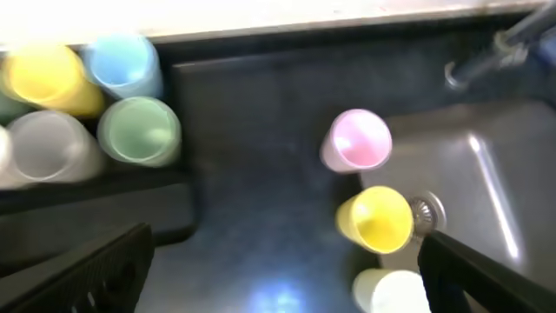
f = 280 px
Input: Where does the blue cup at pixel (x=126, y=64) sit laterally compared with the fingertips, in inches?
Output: left by 7.9 in
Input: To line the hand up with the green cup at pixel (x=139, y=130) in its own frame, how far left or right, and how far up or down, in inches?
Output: left by 6.9 in and down by 1.9 in
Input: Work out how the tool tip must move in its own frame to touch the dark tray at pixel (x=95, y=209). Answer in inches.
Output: left by 9.6 in, down by 5.9 in and forward by 8.2 in
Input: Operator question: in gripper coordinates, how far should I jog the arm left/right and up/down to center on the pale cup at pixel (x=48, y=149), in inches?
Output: left by 10.6 in and down by 2.4 in
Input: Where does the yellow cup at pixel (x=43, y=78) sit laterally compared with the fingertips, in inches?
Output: left by 11.0 in
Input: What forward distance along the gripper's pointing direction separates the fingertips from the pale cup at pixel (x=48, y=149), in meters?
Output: ~0.203 m
